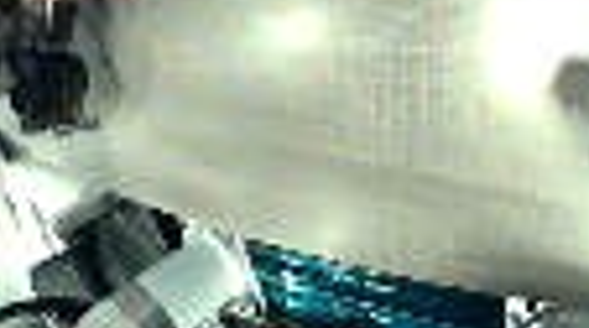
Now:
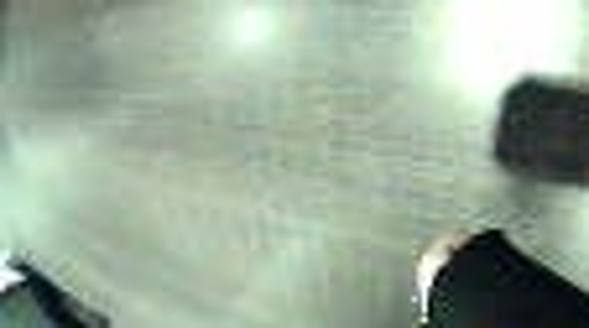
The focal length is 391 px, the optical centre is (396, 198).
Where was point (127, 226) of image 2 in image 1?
[244, 98]
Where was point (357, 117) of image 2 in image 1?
out of view
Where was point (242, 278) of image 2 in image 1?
[348, 122]
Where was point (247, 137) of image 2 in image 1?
out of view
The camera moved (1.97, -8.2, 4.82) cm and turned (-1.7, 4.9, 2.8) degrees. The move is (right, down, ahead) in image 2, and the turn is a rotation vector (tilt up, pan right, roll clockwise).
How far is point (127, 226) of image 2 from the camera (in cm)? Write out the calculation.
Match in image 1: (244, 98)
Lens distortion: too large to triangulate
Depth by eye ≈ 18.3 cm
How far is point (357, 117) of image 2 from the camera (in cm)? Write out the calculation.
Match in image 1: out of view, so can't triangulate
Depth by eye ≈ 10.4 cm
